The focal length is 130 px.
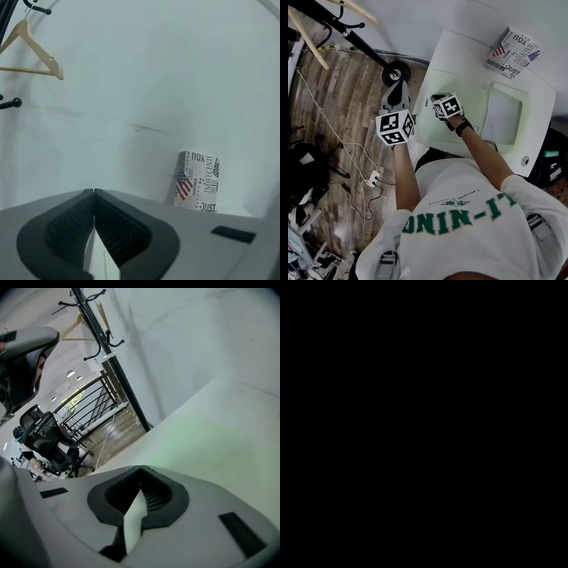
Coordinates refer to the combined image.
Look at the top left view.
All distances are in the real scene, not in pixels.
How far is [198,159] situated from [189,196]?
13.4cm

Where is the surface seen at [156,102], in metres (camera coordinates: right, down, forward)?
(0.062, -0.133, 0.485)

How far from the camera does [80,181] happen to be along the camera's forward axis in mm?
461

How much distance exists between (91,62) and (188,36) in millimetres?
428

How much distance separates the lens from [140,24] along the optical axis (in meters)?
0.428

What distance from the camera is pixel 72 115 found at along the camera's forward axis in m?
0.418

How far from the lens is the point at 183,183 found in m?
0.474

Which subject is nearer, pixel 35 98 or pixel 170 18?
pixel 35 98

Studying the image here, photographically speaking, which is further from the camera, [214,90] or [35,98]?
[214,90]

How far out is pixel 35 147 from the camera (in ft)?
1.307

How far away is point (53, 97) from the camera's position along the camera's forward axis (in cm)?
38.9

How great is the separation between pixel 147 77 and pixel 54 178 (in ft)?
1.708

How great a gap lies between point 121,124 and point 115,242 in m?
0.404

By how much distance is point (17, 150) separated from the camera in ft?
1.247

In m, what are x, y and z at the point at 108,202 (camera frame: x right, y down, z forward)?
(-0.021, 0.045, 0.092)

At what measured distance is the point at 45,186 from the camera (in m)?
0.430
